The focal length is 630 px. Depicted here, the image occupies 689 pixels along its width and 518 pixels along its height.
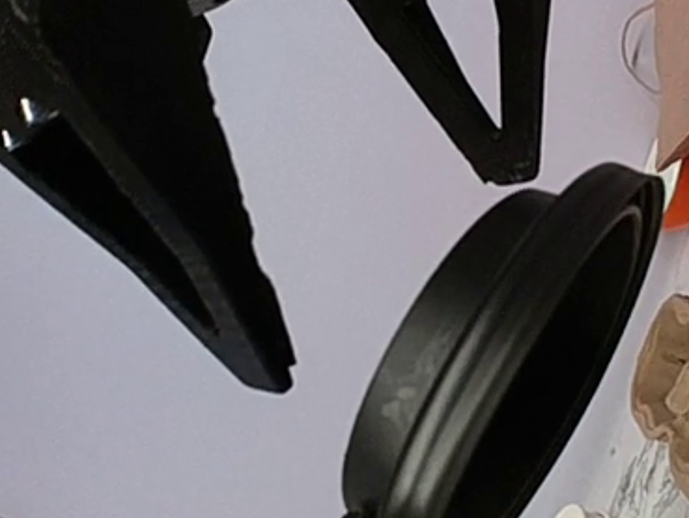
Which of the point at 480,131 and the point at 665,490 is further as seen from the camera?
the point at 665,490

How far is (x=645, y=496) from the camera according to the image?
49.9 centimetres

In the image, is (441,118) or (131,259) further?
(441,118)

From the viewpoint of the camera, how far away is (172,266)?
11.2 centimetres

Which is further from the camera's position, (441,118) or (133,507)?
(133,507)

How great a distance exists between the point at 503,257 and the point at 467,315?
0.010 meters

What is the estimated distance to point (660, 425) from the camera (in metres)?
0.400

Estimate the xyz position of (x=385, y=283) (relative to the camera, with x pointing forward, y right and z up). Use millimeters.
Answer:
(691, 45, -27)

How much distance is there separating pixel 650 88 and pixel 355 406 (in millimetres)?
484

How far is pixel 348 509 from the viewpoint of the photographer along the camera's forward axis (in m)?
0.096

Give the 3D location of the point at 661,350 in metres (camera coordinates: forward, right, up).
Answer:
(0.462, 0.254, -0.078)

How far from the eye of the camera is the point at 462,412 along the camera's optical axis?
0.253 feet

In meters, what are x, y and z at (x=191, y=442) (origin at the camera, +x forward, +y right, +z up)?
(0.764, -0.195, -0.232)

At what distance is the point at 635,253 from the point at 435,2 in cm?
59.9

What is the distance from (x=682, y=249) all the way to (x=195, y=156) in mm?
621

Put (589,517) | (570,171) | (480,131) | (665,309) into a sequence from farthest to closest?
(570,171)
(665,309)
(589,517)
(480,131)

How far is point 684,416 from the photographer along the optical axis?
370 mm

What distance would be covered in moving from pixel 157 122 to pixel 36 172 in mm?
42

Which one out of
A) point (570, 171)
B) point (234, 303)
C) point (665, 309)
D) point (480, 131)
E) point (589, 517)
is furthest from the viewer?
point (570, 171)

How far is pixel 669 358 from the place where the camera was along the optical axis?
45.9 centimetres

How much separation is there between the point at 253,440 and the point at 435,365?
27.83 inches

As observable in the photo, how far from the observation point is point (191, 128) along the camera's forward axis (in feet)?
0.269

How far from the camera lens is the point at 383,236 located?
0.686 meters
